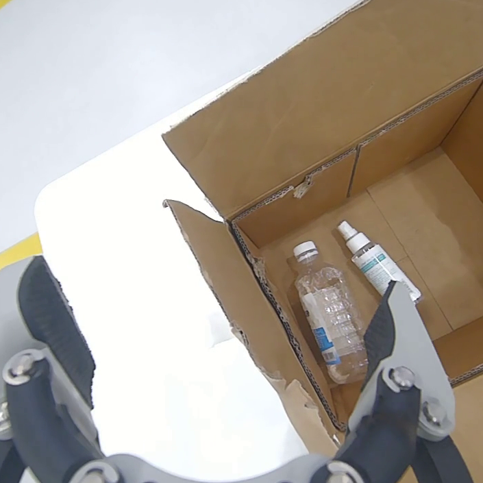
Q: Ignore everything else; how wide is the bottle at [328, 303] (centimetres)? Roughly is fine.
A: Approx. 6 cm
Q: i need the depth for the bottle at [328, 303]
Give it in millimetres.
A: Approx. 413 mm
